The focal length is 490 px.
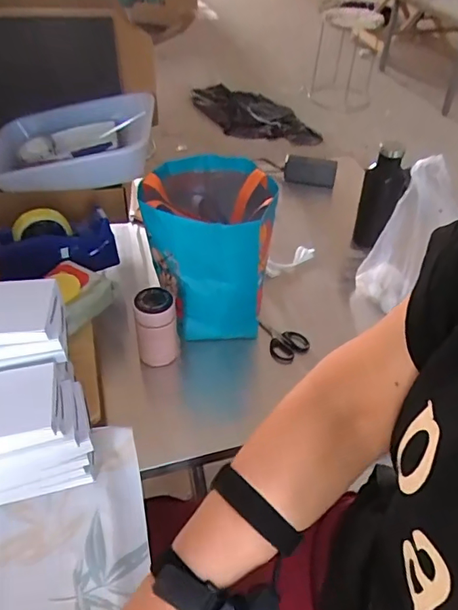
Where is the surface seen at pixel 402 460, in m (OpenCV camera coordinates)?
(0.104, 0.093, 0.290)

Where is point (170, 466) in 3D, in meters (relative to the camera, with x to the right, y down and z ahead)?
(-0.084, 0.232, 0.696)

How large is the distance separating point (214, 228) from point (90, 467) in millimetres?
359

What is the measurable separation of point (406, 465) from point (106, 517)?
42.8 centimetres

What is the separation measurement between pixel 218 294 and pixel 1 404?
0.379 m

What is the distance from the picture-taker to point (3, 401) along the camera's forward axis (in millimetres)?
520

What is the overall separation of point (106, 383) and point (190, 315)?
0.699ft

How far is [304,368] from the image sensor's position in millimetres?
892

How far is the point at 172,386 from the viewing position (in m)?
0.901

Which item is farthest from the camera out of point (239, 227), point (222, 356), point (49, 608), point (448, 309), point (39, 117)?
point (39, 117)

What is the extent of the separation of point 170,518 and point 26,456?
10.14 inches

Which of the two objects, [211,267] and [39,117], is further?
[39,117]

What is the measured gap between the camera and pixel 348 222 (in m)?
1.284

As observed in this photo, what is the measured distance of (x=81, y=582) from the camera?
525 millimetres

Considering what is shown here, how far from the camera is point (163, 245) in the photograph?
0.763 meters

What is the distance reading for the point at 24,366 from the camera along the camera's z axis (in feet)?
1.832

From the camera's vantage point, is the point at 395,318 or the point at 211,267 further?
the point at 211,267

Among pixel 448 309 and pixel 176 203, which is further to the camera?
pixel 176 203

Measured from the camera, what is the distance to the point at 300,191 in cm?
128.5

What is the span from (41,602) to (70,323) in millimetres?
397

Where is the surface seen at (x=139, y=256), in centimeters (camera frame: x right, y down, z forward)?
(-21.2, -11.6, 114.7)

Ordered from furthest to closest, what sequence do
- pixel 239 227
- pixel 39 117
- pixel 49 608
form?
pixel 39 117, pixel 239 227, pixel 49 608

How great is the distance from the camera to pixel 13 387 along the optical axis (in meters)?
0.538
